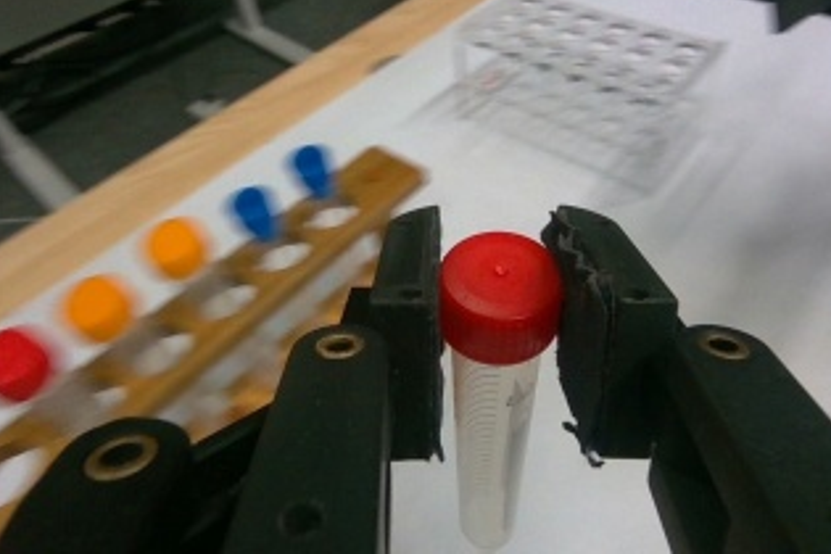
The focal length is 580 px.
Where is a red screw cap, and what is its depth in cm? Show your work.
Position in the image: (499, 275)
Edges: (501, 233), (501, 362)
Span in the image = 362 - 233 = 129 px
Physical span ~ 2.2 cm
Distance = focal length * physical span / span in the image = 580 * 2.2 / 129 = 9.9 cm
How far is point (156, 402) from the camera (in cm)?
20.2
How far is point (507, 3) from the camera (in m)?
0.41
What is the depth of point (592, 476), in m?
0.26
